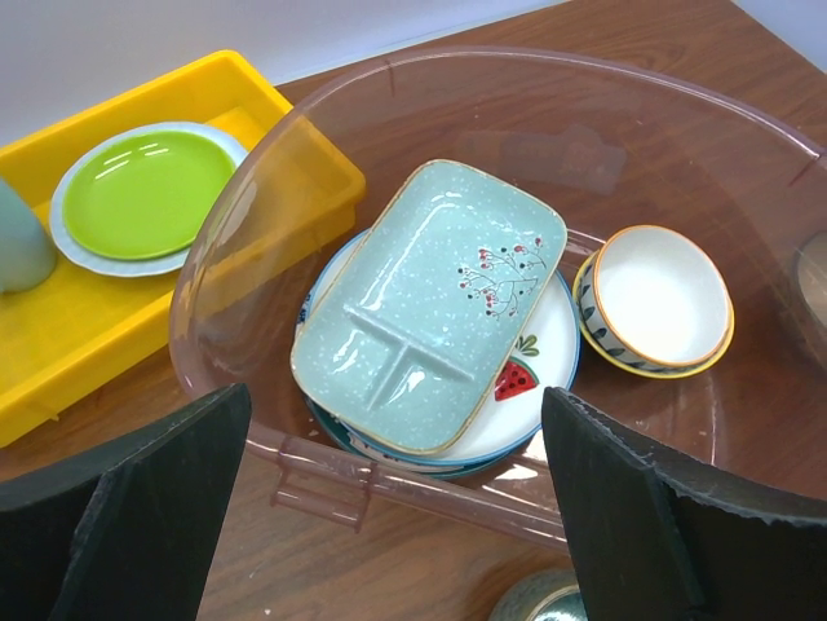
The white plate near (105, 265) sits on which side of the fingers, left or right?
left
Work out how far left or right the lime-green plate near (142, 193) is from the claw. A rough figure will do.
left by 25 centimeters
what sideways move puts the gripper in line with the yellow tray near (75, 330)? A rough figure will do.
left by 29 centimeters
